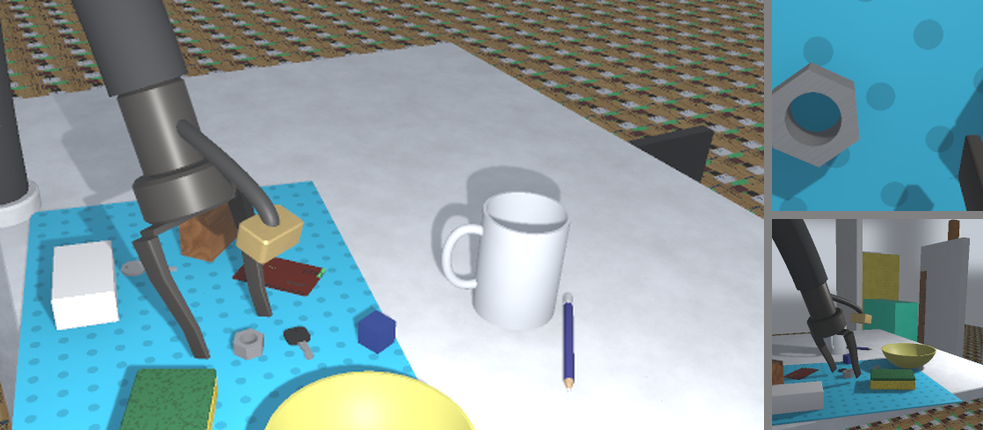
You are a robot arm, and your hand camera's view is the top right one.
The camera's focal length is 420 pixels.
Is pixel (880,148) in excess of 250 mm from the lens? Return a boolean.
False
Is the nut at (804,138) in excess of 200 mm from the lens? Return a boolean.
False
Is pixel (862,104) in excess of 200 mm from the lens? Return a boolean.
False
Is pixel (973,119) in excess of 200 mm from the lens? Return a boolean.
False
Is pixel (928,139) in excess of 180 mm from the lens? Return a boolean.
False
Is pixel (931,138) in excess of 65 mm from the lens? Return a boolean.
True
